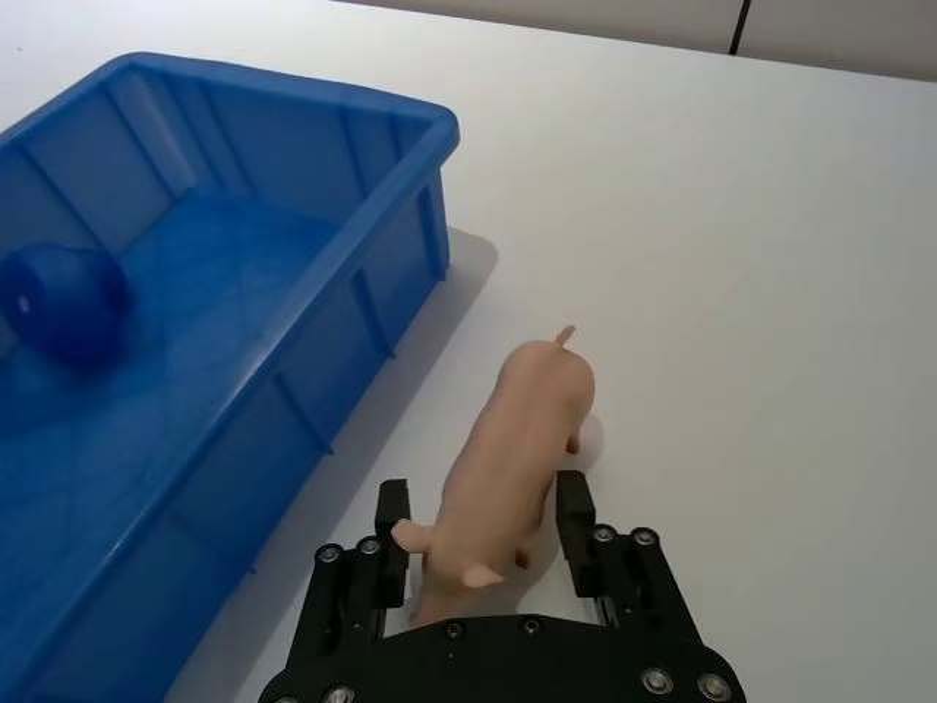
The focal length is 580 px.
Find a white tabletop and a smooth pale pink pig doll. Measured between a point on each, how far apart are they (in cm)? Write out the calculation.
White tabletop: pixel (762, 236), depth ≈ 26.4 cm
Smooth pale pink pig doll: pixel (516, 431), depth ≈ 16.1 cm
Gap in the image plane ≈ 14.4 cm
Depth gap = 26.4 - 16.1 = 10.3 cm
Distance = sqrt(gap in the image plane^2 + depth gap^2) = sqrt(14.4^2 + 10.3^2) = 17.7 cm
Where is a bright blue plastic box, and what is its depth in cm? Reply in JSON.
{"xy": [368, 280], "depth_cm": 19.7}
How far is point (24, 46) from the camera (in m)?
0.45
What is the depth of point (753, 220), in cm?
27.1
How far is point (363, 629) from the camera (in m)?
0.12
